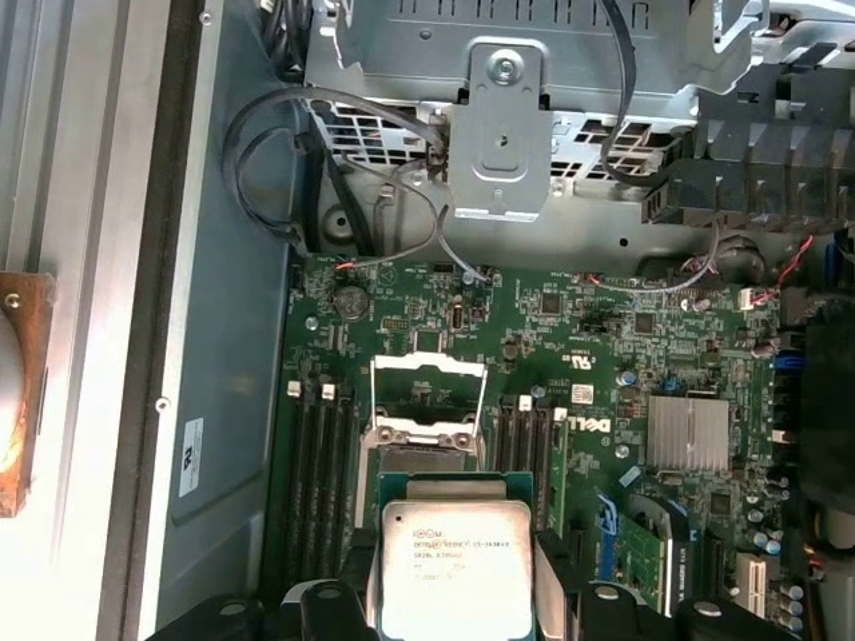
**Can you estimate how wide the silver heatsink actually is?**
about 47 millimetres

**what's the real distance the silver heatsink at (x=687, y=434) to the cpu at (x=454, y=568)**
about 221 millimetres

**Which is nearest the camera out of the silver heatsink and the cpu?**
the cpu

